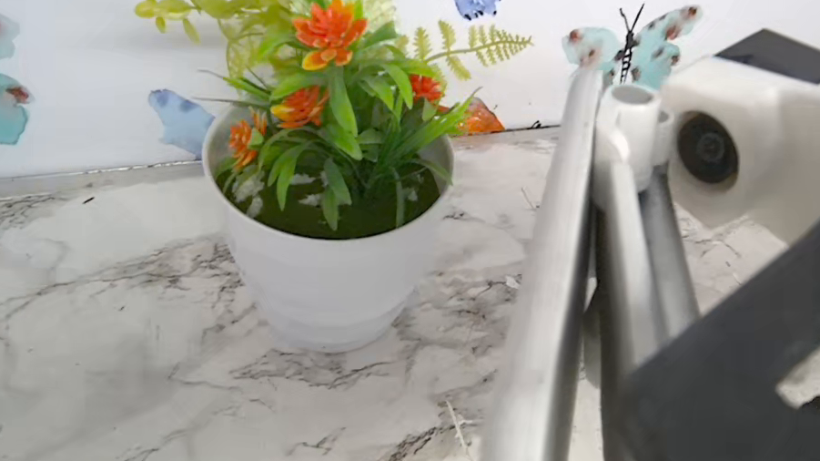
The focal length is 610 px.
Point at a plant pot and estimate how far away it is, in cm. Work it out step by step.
Pixel: (331, 290)
Opposite edges: (225, 212), (417, 283)
Span in the image = √((417 - 225)² + (283 - 212)²) = 205 px
True span ≈ 10.5 cm
Depth = focal length × true span / span in the image = 610 × 10.5 / 205 = 31.2 cm
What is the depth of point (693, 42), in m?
0.618
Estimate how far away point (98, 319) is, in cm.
35.9
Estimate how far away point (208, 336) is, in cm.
36.7
